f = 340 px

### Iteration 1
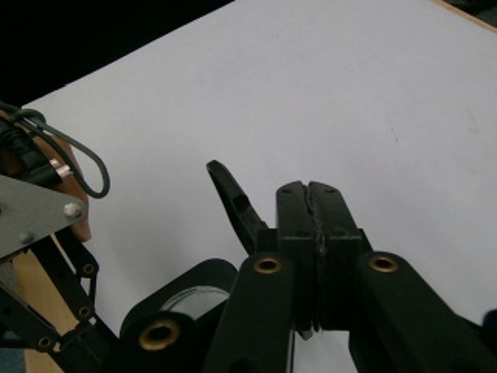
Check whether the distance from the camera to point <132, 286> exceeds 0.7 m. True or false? False
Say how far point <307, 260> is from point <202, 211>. About 0.242 m, straight-line.

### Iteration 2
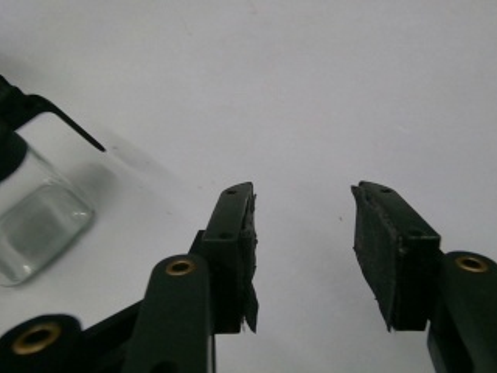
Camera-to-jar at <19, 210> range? It's roughly 0.242 m from the lens.
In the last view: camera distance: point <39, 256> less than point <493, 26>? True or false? True
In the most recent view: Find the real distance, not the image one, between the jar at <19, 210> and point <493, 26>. Approximately 0.406 m.
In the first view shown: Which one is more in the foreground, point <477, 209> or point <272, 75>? Closer: point <477, 209>
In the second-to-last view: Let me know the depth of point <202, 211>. Close to 0.315 m.
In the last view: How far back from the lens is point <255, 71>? Maybe 0.301 m.
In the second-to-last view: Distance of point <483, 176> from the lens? Roughly 0.271 m.
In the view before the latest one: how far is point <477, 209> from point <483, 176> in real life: About 0.034 m, straight-line.
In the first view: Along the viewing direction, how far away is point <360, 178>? I'd estimate 0.296 m.
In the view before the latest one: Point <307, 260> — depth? 0.079 m, roughly.
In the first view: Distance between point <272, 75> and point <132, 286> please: 0.265 m
